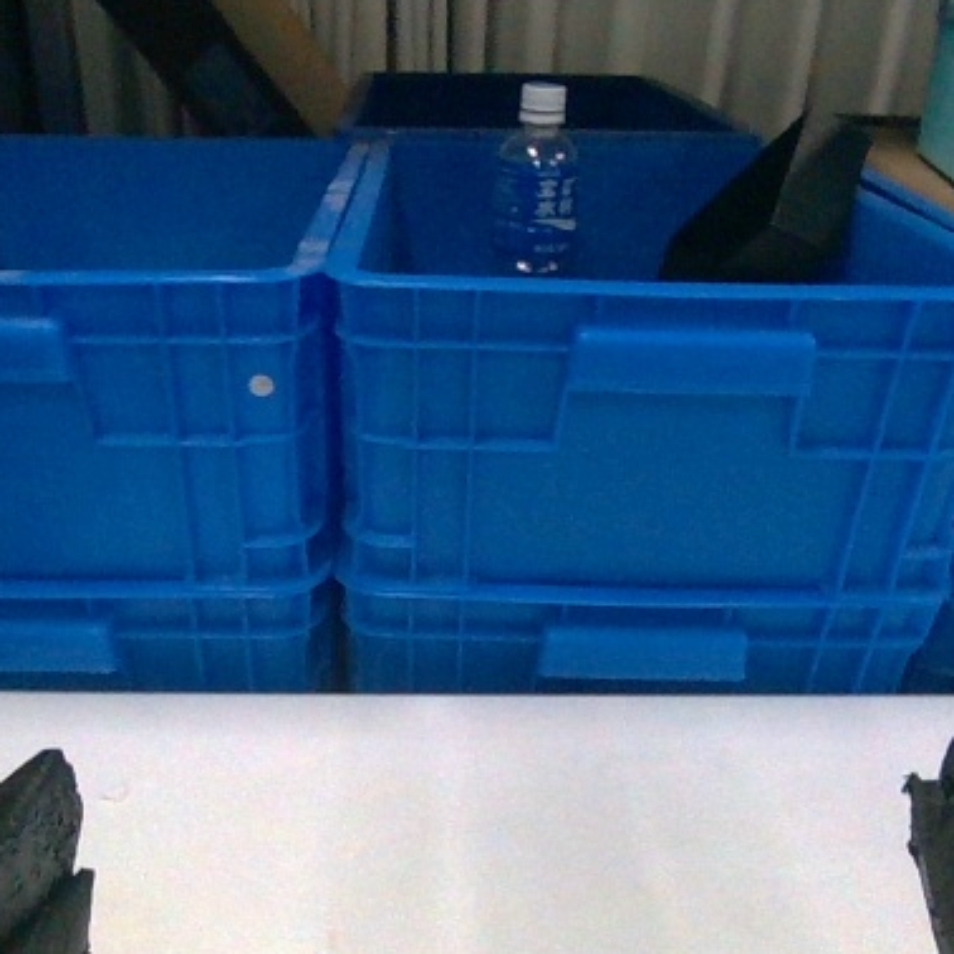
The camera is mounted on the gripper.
[request] What distance separates the crate at (23, 357) from the camera?
[reply] About 43.0 cm.
[request] The crate at (23, 357): left or right of the hand?
[reply] Left.
